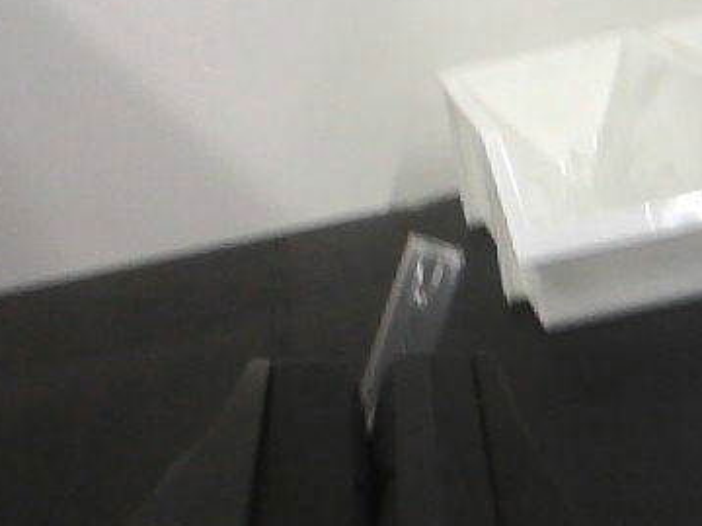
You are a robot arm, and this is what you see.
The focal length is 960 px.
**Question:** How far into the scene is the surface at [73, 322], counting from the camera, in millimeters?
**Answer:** 716 mm

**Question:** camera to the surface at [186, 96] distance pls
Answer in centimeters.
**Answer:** 76.4 cm

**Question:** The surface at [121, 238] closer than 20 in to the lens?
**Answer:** nope

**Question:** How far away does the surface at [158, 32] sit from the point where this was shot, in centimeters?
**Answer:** 74.4 cm

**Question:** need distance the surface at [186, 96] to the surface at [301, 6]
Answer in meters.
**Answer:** 0.118 m

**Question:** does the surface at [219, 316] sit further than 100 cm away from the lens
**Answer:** nope

